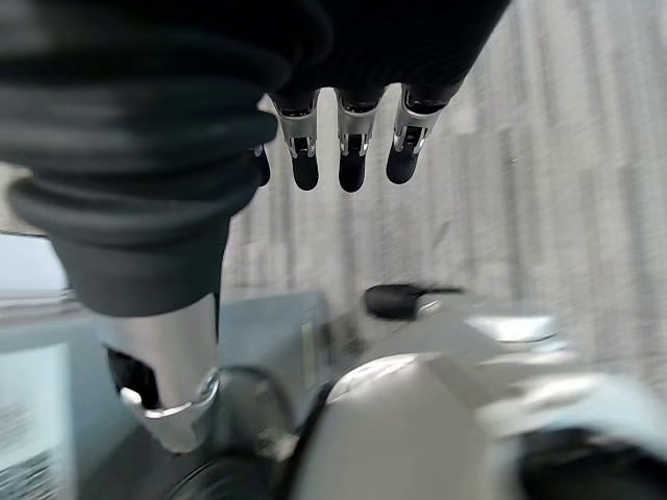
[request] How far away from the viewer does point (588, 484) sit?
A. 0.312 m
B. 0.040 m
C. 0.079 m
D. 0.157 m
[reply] D
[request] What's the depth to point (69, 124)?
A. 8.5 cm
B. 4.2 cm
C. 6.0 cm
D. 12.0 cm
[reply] B
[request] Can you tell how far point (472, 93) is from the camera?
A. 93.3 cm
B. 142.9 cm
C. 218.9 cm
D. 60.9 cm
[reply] D
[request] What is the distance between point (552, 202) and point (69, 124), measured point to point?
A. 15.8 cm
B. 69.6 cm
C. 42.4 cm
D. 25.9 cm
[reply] B
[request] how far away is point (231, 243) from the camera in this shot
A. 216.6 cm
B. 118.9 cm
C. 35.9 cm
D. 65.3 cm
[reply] D
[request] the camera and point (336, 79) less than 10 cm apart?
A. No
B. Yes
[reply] B
